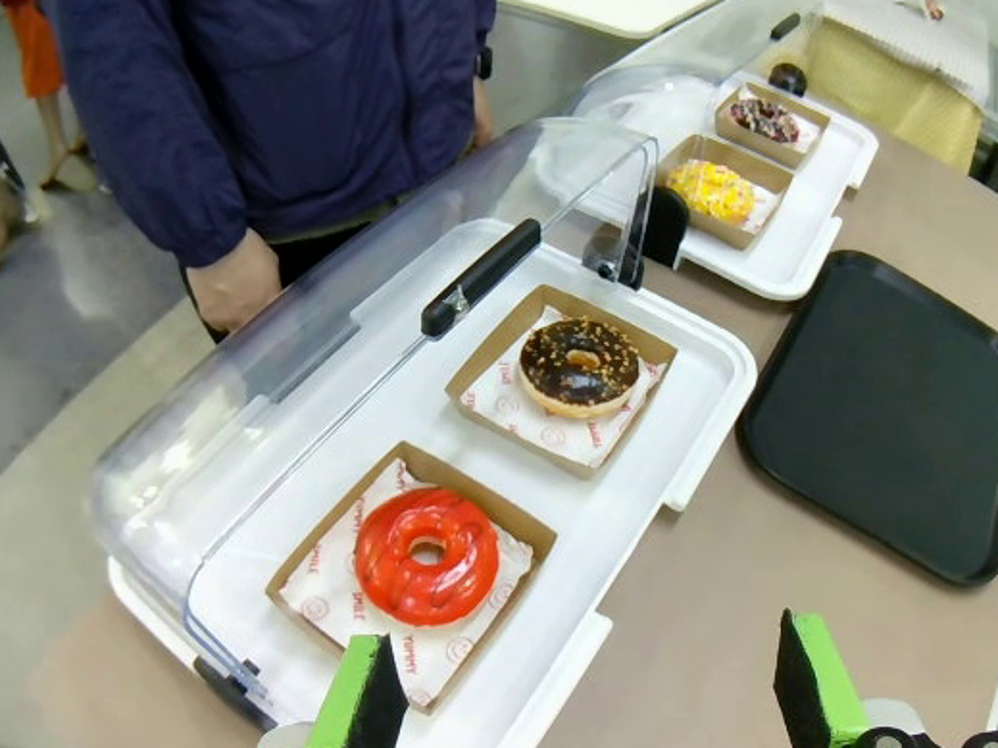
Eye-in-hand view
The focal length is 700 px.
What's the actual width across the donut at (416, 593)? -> Approximately 89 millimeters.
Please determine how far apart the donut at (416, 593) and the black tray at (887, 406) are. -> Approximately 450 millimeters.
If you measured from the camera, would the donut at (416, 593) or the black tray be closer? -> The donut.
